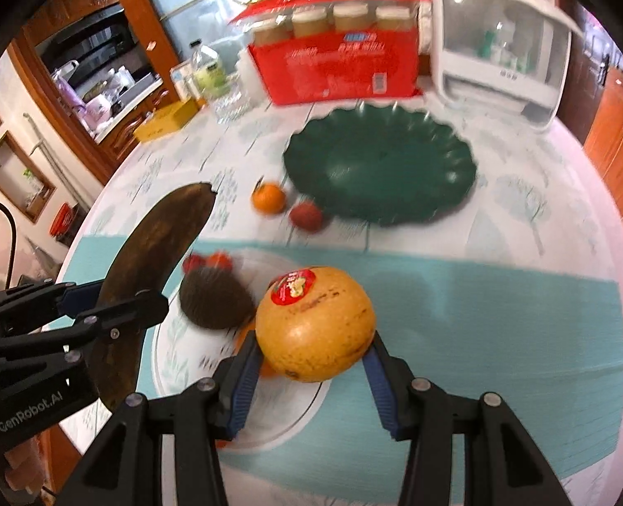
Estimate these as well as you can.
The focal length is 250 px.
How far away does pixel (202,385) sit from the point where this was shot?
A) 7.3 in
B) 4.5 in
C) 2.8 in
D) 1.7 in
C)
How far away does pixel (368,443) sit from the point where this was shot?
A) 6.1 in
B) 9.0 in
A)
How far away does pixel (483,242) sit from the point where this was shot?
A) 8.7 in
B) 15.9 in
A)
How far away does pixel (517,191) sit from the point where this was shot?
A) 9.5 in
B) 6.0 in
A)
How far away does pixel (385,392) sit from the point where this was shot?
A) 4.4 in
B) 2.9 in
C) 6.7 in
B)
